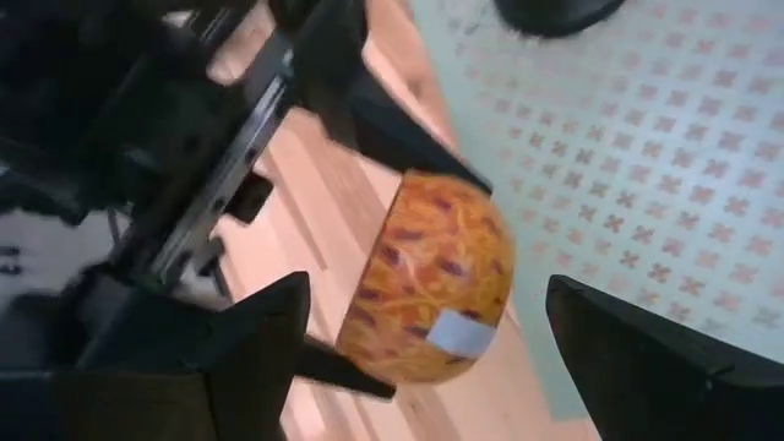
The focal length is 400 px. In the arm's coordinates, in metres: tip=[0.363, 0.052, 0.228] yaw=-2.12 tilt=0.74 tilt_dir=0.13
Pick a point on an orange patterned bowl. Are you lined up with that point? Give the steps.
Orange patterned bowl: at (431, 276)
Spot straight below the gripper: (431, 289)
Gap right in the picture ≈ 0.006 m
Gap up in the picture ≈ 0.003 m
Picture right, in the arm's axes = (cos(yaw), sin(yaw)) = (cos(-2.12), sin(-2.12)) = (-0.522, -0.853)
Picture up, in the arm's axes = (-sin(yaw), cos(yaw)) = (0.853, -0.522)
Move = gap right × picture right + gap up × picture up = 0.006 × (-0.522, -0.853) + 0.003 × (0.853, -0.522) = (-0.001, -0.007) m
Goal = tip + move = (0.363, 0.052) + (-0.001, -0.007) = (0.362, 0.045) m
Distance to move = √((-0.001)² + (-0.007)²) = 0.007 m
Lined up (within 0.02 m)? 0.007 < 0.02, so yes
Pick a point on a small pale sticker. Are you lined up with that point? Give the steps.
Small pale sticker: at (457, 331)
Spot straight below the gripper: (431, 289)
Gap right in the picture ≈ 0.011 m
Gap up in the picture ≈ -0.010 m
Picture right, in the arm's axes = (cos(yaw), sin(yaw)) = (cos(-2.12), sin(-2.12)) = (-0.522, -0.853)
Picture up, in the arm's axes = (-sin(yaw), cos(yaw)) = (0.853, -0.522)
Move = gap right × picture right + gap up × picture up = 0.011 × (-0.522, -0.853) + (-0.010) × (0.853, -0.522) = (-0.014, -0.004) m
Goal = tip + move = (0.363, 0.052) + (-0.014, -0.004) = (0.349, 0.048) m
Distance to move = √((-0.014)² + (-0.004)²) = 0.015 m
Lined up (within 0.02 m)? 0.015 < 0.02, so yes
